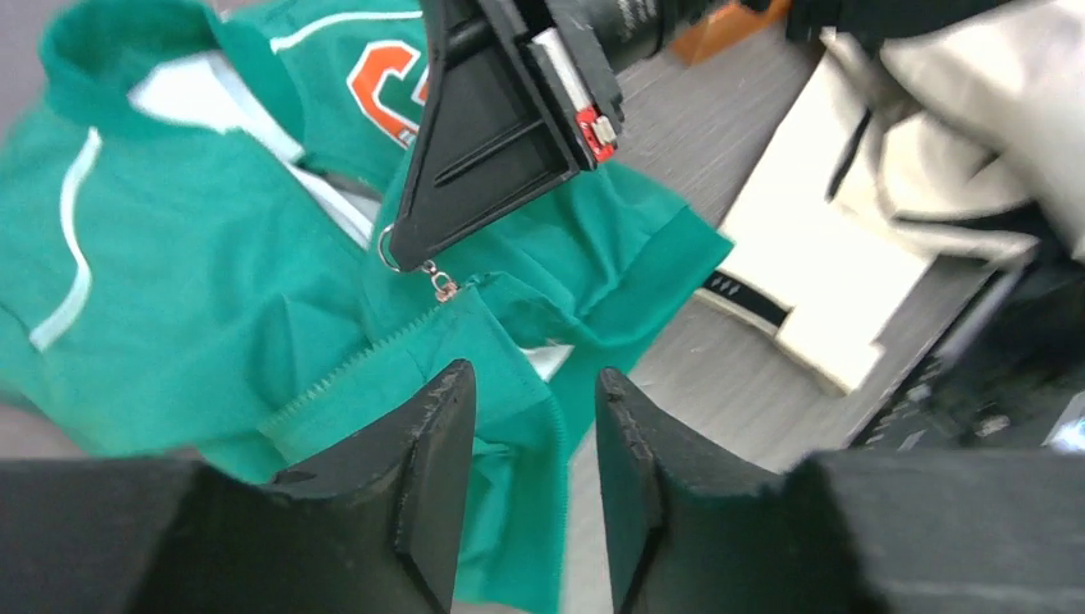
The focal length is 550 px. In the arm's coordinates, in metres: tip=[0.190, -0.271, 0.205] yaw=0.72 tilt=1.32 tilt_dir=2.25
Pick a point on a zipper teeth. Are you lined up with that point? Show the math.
Zipper teeth: at (317, 389)
Spot straight below the gripper: (500, 456)
Offset right in the image ~ -0.079 m
Offset up in the image ~ 0.022 m
Image right, in the arm's axes = (cos(yaw), sin(yaw)) = (cos(0.72), sin(0.72)) = (0.752, 0.659)
Image up, in the arm's axes = (-sin(yaw), cos(yaw)) = (-0.659, 0.752)
Move = offset right * image right + offset up * image up = -0.079 * (0.752, 0.659) + 0.022 * (-0.659, 0.752) = (-0.074, -0.036) m
Target = tip + move = (0.190, -0.271) + (-0.074, -0.036) = (0.116, -0.307) m
Distance to move = sqrt((-0.074)**2 + (-0.036)**2) = 0.082 m
Lined up (within 0.02 m)? 0.082 >= 0.02, so no
